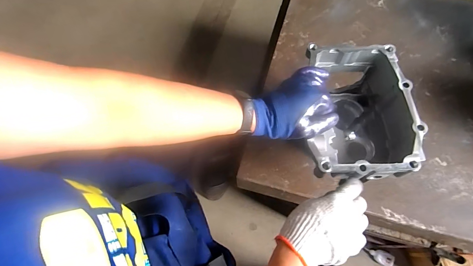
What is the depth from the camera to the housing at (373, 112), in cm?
50.4
